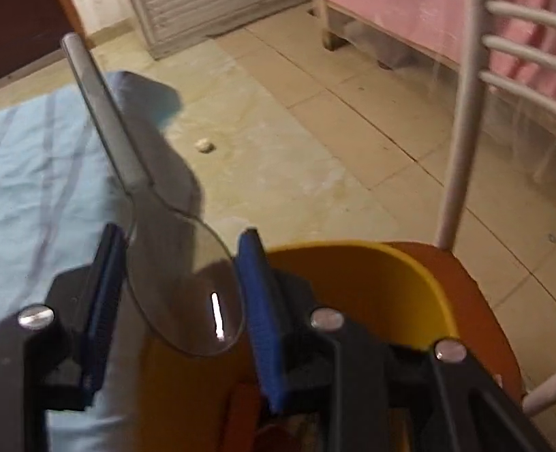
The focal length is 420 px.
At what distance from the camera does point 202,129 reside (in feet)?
4.947

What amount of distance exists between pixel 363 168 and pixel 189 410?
1.029 metres

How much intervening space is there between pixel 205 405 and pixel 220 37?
1.972 m

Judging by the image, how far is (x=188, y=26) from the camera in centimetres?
191.2

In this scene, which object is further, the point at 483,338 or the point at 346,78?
the point at 346,78

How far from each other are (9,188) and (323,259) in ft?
0.786

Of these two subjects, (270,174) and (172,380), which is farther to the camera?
(270,174)

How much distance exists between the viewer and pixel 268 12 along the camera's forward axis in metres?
2.038

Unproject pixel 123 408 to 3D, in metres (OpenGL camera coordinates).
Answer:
(-0.060, -0.080, -0.158)

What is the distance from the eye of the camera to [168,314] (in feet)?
0.397

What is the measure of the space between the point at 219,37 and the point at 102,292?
2143 mm

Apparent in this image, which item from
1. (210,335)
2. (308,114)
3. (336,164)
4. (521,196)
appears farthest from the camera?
(308,114)

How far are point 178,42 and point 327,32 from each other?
2.582ft

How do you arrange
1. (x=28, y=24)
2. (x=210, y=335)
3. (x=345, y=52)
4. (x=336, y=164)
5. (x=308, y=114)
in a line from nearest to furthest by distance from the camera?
(x=210, y=335) → (x=336, y=164) → (x=308, y=114) → (x=345, y=52) → (x=28, y=24)

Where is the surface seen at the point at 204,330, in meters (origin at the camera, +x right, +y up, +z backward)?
(-0.021, -0.032, -0.123)

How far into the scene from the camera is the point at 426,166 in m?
1.222

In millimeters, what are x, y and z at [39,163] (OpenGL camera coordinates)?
(-165, 40, -257)

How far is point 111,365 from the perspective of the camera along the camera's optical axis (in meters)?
0.168

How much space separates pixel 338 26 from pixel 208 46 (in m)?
0.690

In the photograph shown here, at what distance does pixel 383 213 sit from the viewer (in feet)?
3.744

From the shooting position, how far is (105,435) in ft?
0.473

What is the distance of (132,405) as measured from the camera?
16.5 cm

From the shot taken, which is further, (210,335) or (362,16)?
(362,16)
